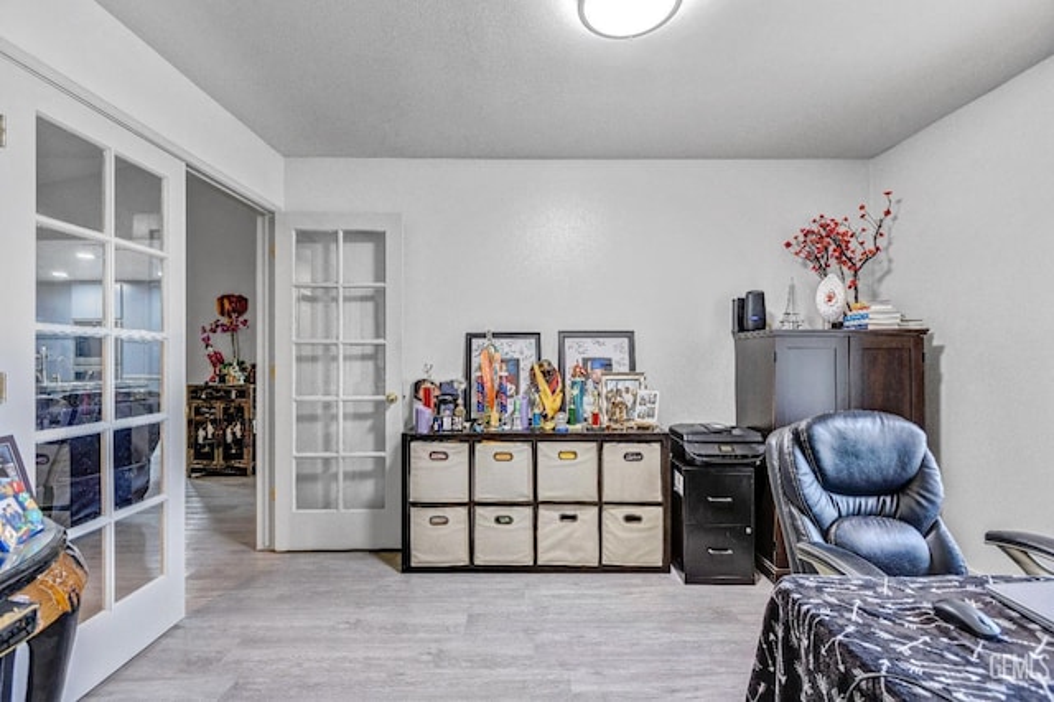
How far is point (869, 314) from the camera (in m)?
3.36
